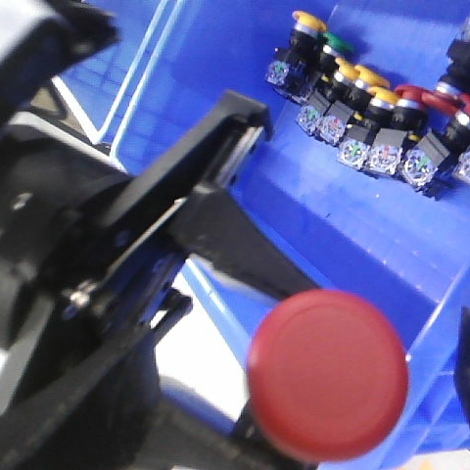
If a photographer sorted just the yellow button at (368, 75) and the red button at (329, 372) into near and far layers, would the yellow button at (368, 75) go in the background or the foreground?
the background
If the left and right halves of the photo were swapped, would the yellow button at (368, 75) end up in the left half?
yes
